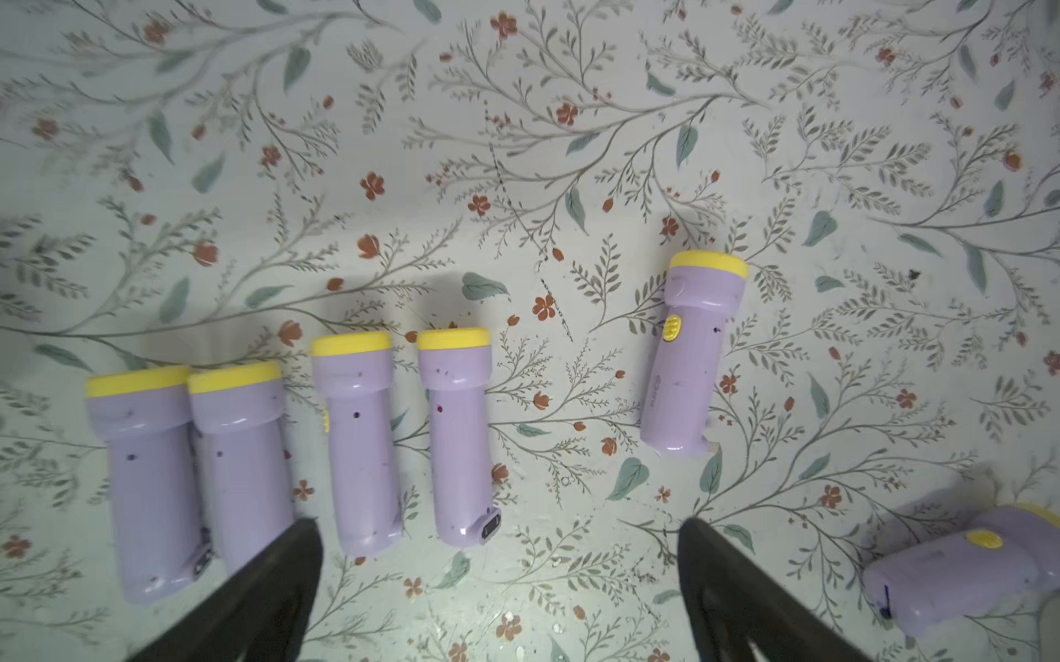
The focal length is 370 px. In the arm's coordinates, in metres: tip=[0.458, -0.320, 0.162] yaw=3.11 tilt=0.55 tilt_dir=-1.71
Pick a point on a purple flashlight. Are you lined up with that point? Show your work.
Purple flashlight: at (704, 277)
Spot straight below the gripper: (492, 435)
Gap right in the image ≈ 0.125 m
Gap up in the image ≈ 0.087 m
Image right, in the arm's axes = (cos(yaw), sin(yaw)) = (cos(3.11), sin(3.11)) = (-1.000, 0.032)
Image up, in the arm's axes = (-sin(yaw), cos(yaw)) = (-0.032, -1.000)
Move = gap right * image right + gap up * image up = 0.125 * (-1.000, 0.032) + 0.087 * (-0.032, -1.000) = (-0.128, -0.083) m
Target = tip + move = (0.458, -0.320) + (-0.128, -0.083) = (0.330, -0.403) m
Length of the move = sqrt((-0.128)^2 + (-0.083)^2) = 0.153 m
Lined up (within 0.02 m)? 0.153 >= 0.02, so no
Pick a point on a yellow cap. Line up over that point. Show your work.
Yellow cap: at (218, 380)
Spot straight below the gripper: (492, 435)
Gap right in the image ≈ -0.144 m
Gap up in the image ≈ 0.033 m
Image right, in the arm's axes = (cos(yaw), sin(yaw)) = (cos(3.11), sin(3.11)) = (-1.000, 0.032)
Image up, in the arm's axes = (-sin(yaw), cos(yaw)) = (-0.032, -1.000)
Move = gap right * image right + gap up * image up = -0.144 * (-1.000, 0.032) + 0.033 * (-0.032, -1.000) = (0.143, -0.038) m
Target = tip + move = (0.458, -0.320) + (0.143, -0.038) = (0.601, -0.358) m
Length of the move = sqrt(0.143^2 + (-0.038)^2) = 0.148 m
Lined up to begin with (within 0.02 m)? 0.148 >= 0.02, so no
